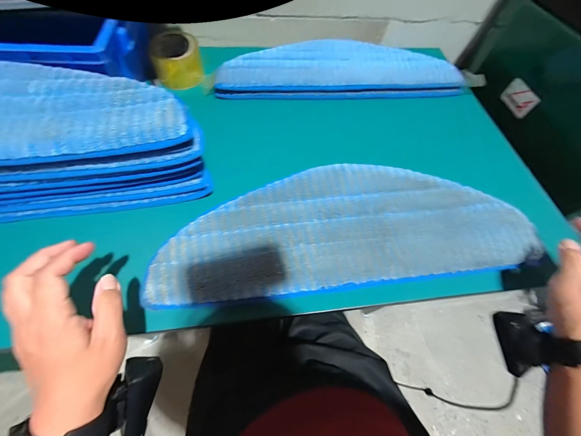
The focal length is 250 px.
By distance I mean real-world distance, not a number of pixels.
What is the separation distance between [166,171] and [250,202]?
115 millimetres

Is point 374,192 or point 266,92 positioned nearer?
point 374,192

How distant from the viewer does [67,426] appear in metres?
0.18

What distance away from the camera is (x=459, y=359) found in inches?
38.11

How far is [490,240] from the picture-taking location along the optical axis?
0.33 m

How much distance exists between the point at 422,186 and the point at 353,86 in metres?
0.27

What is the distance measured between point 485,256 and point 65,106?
541 millimetres

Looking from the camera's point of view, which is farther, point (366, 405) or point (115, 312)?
point (366, 405)

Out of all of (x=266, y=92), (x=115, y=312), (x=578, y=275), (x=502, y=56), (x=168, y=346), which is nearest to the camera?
(x=115, y=312)

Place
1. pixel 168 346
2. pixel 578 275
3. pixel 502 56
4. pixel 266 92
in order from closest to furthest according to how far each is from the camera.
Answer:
1. pixel 578 275
2. pixel 266 92
3. pixel 502 56
4. pixel 168 346

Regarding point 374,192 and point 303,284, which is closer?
point 303,284

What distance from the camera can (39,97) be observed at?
29.7 centimetres

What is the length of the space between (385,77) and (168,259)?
0.56 m

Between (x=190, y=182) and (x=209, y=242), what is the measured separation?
107 mm

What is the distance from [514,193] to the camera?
48.9 cm

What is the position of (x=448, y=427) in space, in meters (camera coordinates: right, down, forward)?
(0.545, 0.721, 0.864)

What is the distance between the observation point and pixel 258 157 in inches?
26.85

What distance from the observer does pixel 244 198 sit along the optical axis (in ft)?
1.09

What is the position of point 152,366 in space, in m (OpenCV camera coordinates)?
(-0.136, 0.147, 0.248)

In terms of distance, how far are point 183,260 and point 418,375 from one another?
3.388ft

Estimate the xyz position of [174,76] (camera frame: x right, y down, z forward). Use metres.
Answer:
(-0.221, -0.271, 0.480)

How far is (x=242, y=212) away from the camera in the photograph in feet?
1.06

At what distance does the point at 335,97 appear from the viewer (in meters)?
0.52
